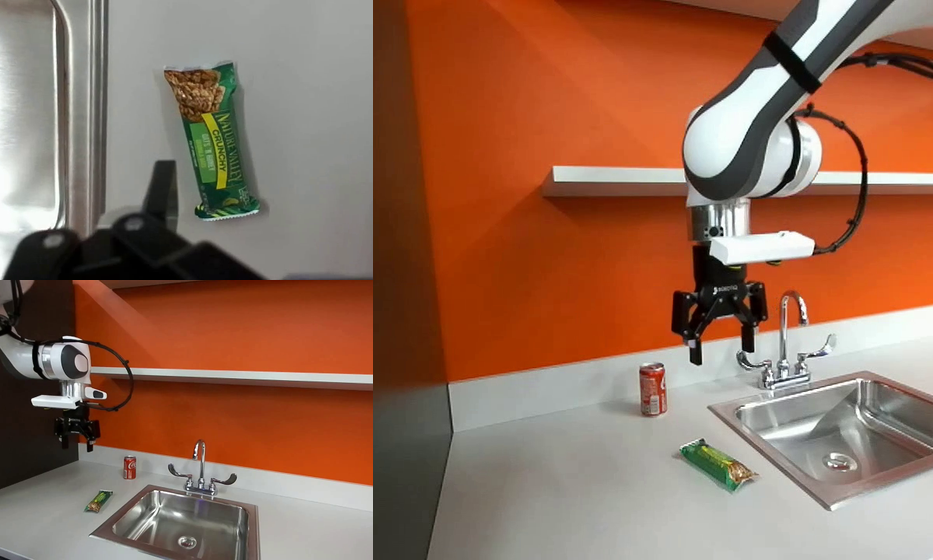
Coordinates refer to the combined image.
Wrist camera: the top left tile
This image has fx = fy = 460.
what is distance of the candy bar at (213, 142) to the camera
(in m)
The depth is 0.382 meters.
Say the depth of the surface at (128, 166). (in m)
Roughly 0.410 meters.
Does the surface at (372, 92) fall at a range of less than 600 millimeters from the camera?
Yes
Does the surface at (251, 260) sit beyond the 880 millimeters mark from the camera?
No
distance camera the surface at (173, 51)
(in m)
It's about 0.372 meters away.
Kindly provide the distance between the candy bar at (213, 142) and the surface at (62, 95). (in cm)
13.3 centimeters or so.
